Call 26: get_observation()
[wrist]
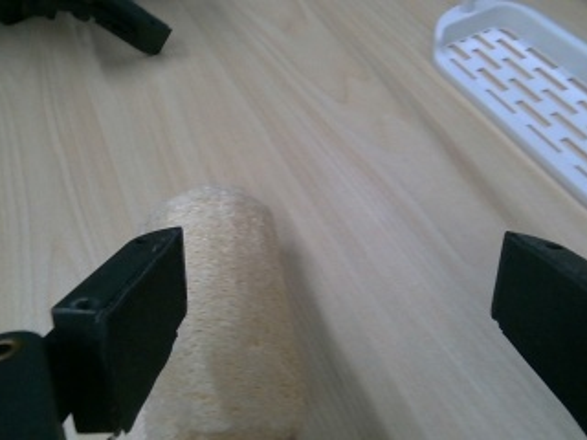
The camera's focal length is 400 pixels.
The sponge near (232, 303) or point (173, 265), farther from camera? sponge near (232, 303)
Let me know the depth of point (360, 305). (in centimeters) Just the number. 16.3
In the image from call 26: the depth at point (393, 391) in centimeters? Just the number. 14.5
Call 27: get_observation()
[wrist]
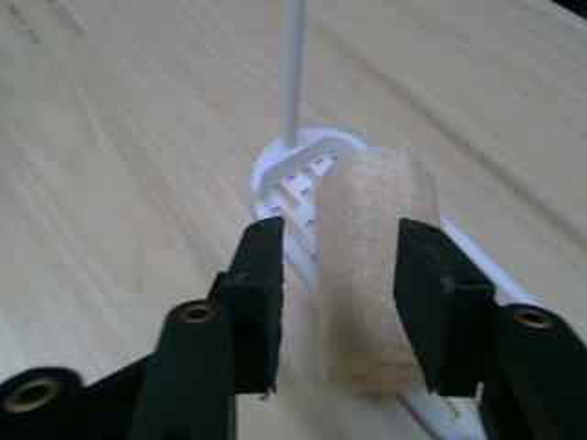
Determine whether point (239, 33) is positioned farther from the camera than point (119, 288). Yes.
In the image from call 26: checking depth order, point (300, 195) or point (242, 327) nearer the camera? point (242, 327)
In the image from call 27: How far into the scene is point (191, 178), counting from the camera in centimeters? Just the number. 20.5
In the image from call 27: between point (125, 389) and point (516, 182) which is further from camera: point (516, 182)
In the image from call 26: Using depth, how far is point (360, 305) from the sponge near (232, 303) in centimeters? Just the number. 6.4
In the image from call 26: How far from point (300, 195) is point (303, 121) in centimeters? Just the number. 5.0
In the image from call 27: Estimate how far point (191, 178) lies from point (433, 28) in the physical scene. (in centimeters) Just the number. 20.6
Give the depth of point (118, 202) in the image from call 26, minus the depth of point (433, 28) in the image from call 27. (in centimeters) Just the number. -7.9
